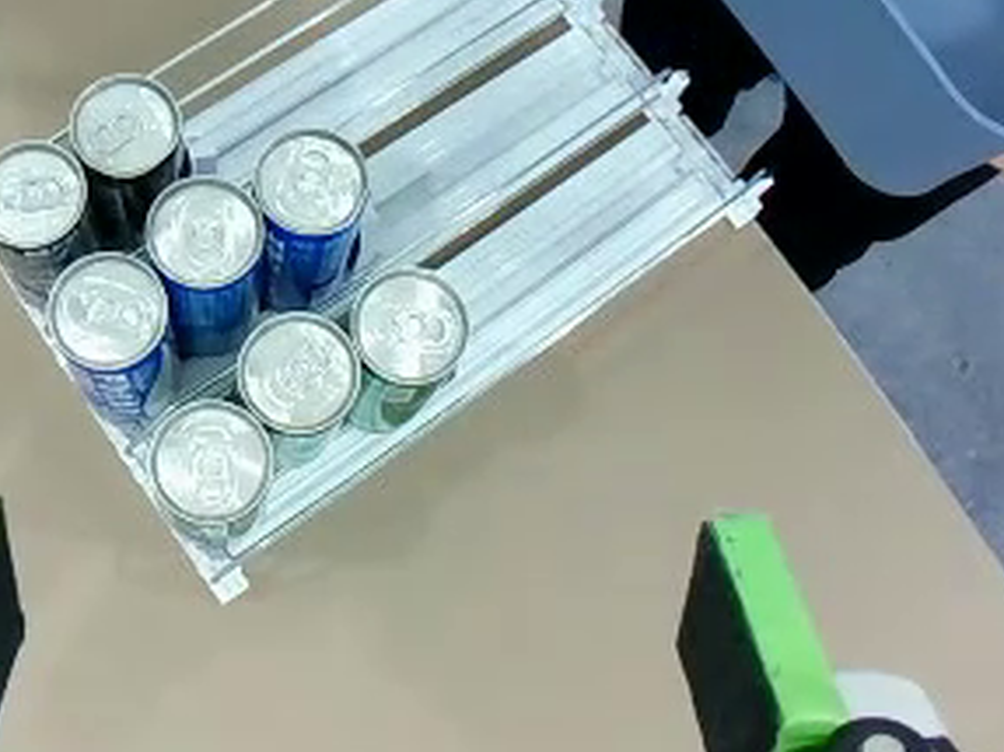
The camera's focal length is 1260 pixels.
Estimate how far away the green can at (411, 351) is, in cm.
53.1
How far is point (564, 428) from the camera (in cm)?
66.6
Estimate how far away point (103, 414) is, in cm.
63.9
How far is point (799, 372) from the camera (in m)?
0.69
